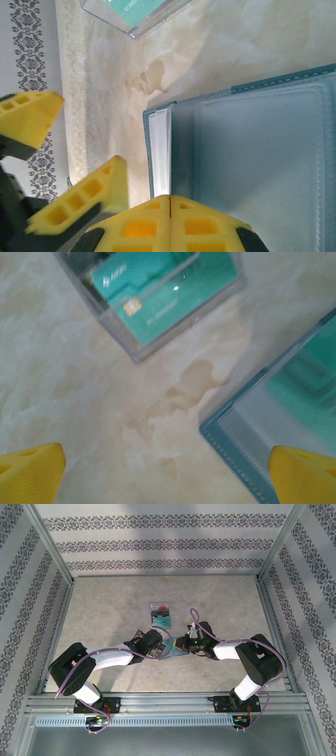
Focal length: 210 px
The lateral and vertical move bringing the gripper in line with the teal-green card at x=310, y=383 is 83 millimetres to the right and 19 millimetres up.
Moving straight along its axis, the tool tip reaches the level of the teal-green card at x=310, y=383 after 36 millimetres.
